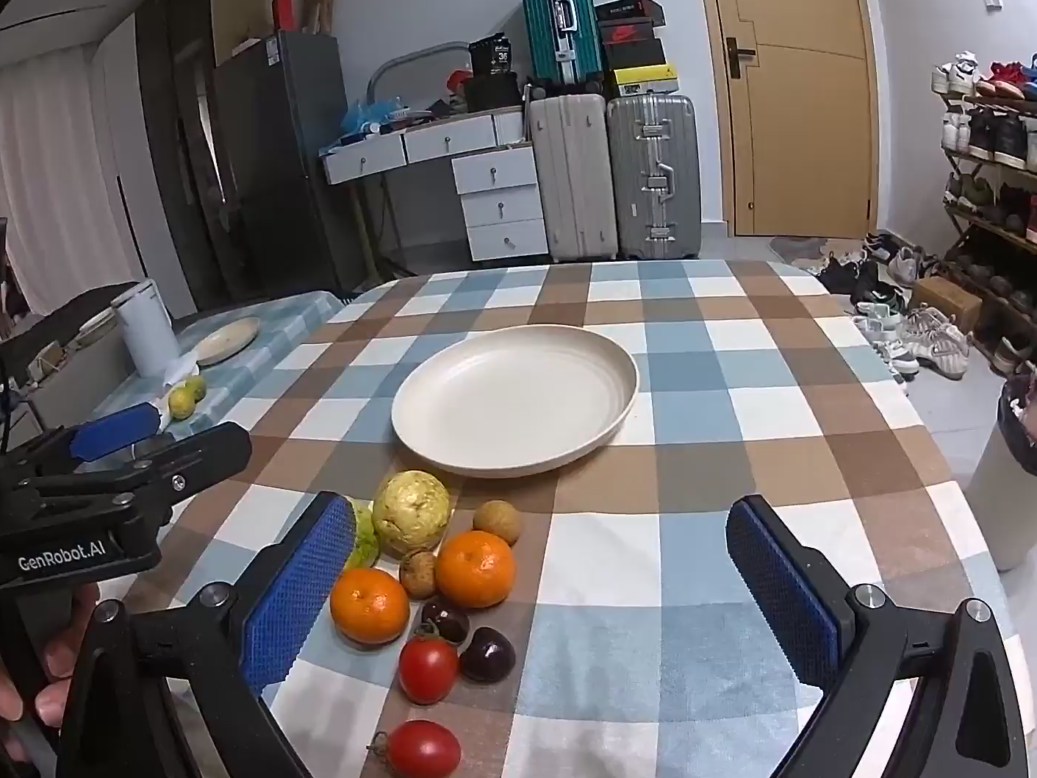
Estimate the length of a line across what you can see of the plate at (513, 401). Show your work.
Actual size ≈ 20.1 cm
Opposite edges: (392, 422), (637, 381)
Apparent size = √((637 - 392)² + (422 - 381)²) = 248 px
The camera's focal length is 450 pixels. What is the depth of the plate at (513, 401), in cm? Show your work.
Distance = focal length · actual size / apparent size = 450 · 20.1 / 248 = 36.5 cm
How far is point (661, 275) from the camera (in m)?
0.601
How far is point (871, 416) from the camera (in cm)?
29.9
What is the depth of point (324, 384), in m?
0.470
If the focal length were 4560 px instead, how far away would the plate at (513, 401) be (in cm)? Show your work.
Distance = focal length · actual size / apparent size = 4560 · 20.1 / 248 = 369.6 cm
